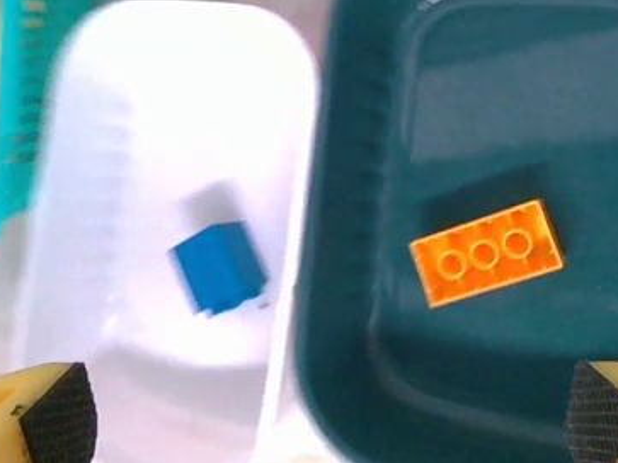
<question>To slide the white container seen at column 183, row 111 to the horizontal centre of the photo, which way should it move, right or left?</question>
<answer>Right</answer>
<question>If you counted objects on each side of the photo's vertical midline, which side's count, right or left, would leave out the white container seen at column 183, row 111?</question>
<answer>Right</answer>
